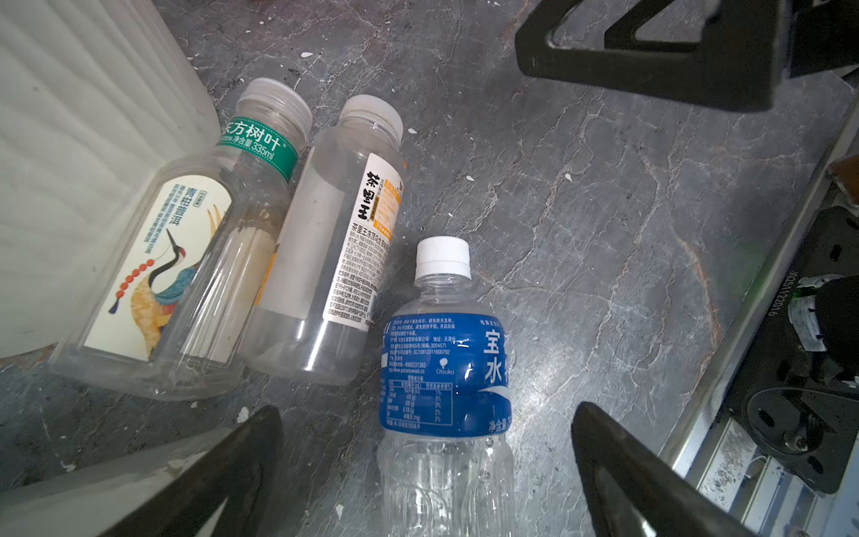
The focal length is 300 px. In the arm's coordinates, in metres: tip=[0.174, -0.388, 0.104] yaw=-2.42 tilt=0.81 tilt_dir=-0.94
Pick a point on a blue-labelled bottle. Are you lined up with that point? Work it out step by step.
Blue-labelled bottle: pixel (445, 455)
Going straight down, the gripper lands at: (420, 414)
Gap right in the picture: about 0.011 m
Gap up in the picture: about -0.015 m
Picture right, in the arm's axes = (cos(yaw), sin(yaw)) = (cos(-2.42), sin(-2.42)) = (-0.751, -0.661)
Picture up, in the arm's axes = (-sin(yaw), cos(yaw)) = (0.661, -0.751)
Move = gap right * picture right + gap up * picture up = 0.011 * (-0.751, -0.661) + (-0.015) * (0.661, -0.751) = (-0.018, 0.004) m
Target = tip + move = (0.174, -0.388) + (-0.018, 0.004) = (0.156, -0.384) m
Distance to move = sqrt((-0.018)^2 + 0.004^2) = 0.018 m
Lined up (within 0.02 m)? 0.018 < 0.02, so yes
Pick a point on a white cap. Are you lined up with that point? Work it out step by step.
White cap: pixel (443, 252)
Going straight down, the gripper lands at: (420, 414)
Gap right in the picture: about 0.013 m
Gap up in the picture: about 0.071 m
Picture right, in the arm's axes = (cos(yaw), sin(yaw)) = (cos(-2.42), sin(-2.42)) = (-0.751, -0.661)
Picture up, in the arm's axes = (-sin(yaw), cos(yaw)) = (0.661, -0.751)
Move = gap right * picture right + gap up * picture up = 0.013 * (-0.751, -0.661) + 0.071 * (0.661, -0.751) = (0.037, -0.062) m
Target = tip + move = (0.174, -0.388) + (0.037, -0.062) = (0.211, -0.450) m
Distance to move = sqrt(0.037^2 + (-0.062)^2) = 0.072 m
Lined up (within 0.02 m)? 0.072 >= 0.02, so no
